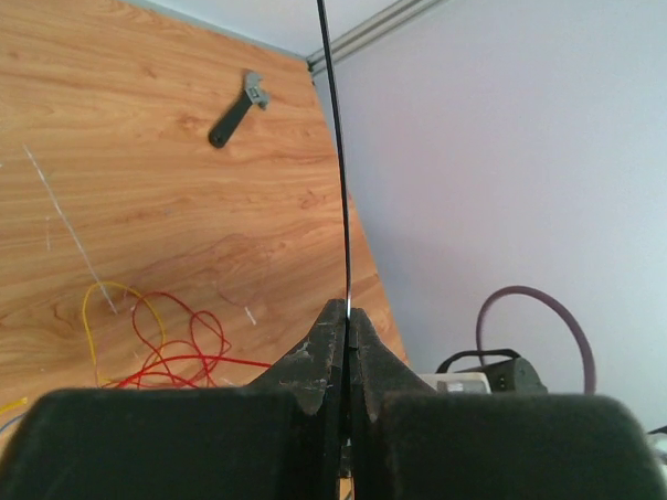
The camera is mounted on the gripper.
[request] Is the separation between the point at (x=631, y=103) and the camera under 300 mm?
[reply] nope
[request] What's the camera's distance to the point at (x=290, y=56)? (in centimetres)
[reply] 82.8 cm
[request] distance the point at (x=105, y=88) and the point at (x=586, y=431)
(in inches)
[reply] 21.6 in
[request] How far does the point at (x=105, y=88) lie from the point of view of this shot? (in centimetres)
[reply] 47.2 cm
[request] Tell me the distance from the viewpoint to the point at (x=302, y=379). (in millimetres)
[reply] 83 mm
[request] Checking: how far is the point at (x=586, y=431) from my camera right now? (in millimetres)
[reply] 32 mm
